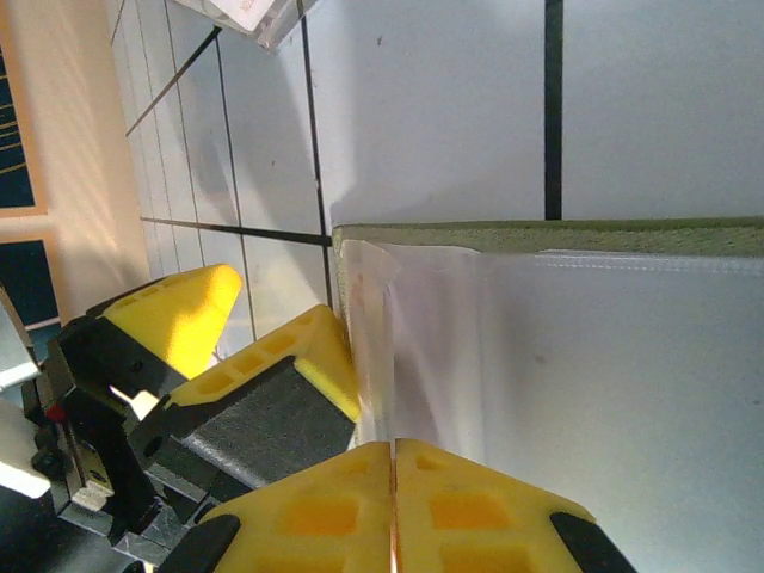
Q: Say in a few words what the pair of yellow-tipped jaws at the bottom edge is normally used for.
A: gripping and picking up objects
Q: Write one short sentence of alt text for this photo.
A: Yellow-tipped robot grippers work near a clear plastic sleeve on a white tiled surface.
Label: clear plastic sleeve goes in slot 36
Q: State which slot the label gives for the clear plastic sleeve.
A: The label says the clear plastic sleeve goes in slot 36.
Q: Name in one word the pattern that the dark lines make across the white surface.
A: Grid
Q: Is the point seen at <597, 358> located at the right of the gripper, in this picture? Return a boolean.
A: true
